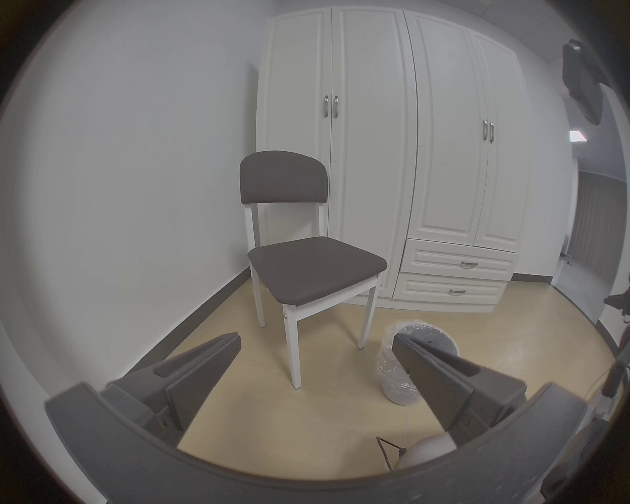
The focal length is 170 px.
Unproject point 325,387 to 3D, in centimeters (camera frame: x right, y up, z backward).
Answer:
(4.1, -49.9, -52.9)

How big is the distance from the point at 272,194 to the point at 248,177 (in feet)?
0.358

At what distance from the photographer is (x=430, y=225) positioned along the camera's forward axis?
734mm

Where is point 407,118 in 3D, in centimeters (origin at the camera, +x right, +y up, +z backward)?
(41.8, 60.9, -58.4)

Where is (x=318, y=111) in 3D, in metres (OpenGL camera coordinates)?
(0.019, 0.667, -0.658)

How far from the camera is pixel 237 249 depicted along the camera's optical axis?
43.26 inches

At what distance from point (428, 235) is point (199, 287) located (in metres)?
1.207

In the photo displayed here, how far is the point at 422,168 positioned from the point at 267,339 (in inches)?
42.36

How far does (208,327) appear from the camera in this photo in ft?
2.484

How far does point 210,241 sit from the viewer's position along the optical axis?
85.0 cm

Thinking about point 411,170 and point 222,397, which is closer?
point 222,397

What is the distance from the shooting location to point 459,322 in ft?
2.568

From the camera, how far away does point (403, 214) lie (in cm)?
75.0

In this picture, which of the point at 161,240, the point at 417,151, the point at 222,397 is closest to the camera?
the point at 222,397

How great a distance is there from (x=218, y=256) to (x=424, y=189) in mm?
1147

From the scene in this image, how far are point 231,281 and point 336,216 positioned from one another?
2.559 ft

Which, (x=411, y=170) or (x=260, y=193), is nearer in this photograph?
(x=260, y=193)

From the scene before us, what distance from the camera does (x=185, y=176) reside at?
629mm

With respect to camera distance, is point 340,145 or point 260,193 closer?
point 260,193

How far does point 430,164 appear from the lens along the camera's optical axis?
63.5 cm

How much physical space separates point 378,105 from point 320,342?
1.130 meters

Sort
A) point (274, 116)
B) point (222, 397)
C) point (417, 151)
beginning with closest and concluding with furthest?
point (222, 397)
point (417, 151)
point (274, 116)

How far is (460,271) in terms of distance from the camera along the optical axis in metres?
0.756
